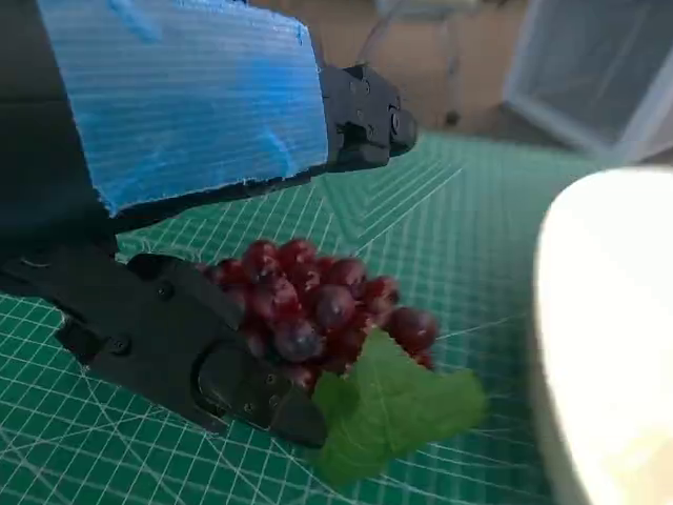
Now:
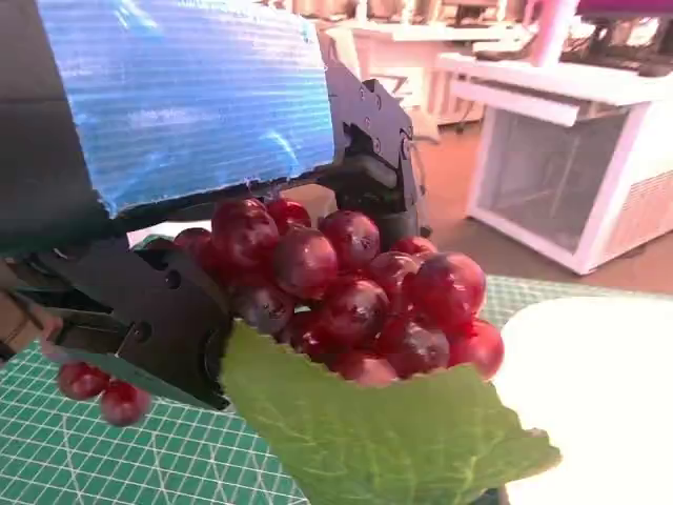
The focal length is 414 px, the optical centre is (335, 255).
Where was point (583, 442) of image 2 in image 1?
[627, 330]
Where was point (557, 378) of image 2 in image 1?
[607, 261]
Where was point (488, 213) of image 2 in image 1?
[526, 98]
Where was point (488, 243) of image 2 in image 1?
[521, 133]
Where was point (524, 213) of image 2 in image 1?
[566, 99]
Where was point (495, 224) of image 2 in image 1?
[531, 112]
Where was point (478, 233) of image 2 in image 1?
[512, 121]
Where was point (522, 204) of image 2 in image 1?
[565, 89]
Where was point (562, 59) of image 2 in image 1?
out of view
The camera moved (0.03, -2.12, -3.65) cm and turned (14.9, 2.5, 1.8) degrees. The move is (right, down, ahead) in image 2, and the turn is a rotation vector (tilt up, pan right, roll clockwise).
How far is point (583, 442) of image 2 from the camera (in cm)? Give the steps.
Match in image 1: (627, 330)
Lens distortion: small
Corrected for the turn = (627, 330) rotated by (-14.9, -2.5, -1.8) degrees = (627, 435)
Disparity in x = 627 − 583 = 44 px
Pixels from centre = 627 − 335 = 292 px
Depth = (focal length × move right − pixels from centre × move ahead) / disparity = (414 × 0.03 − 292 × (-3.65)) / 44 = (12.42 − (-1065.8)) / 44 = 1078.22 / 44 = 24.5 cm
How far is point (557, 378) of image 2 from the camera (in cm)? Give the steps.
Match in image 1: (607, 261)
Lens distortion: small
Corrected for the turn = (607, 261) rotated by (-14.9, -2.5, -1.8) degrees = (593, 361)
Disparity in x = 593 − 557 = 36 px
Pixels from centre = 593 − 335 = 258 px
Depth = (focal length × move right − pixels from centre × move ahead) / disparity = (414 × 0.03 − 258 × (-3.65)) / 36 = (12.42 − (-941.7)) / 36 = 954.12 / 36 = 26.5 cm
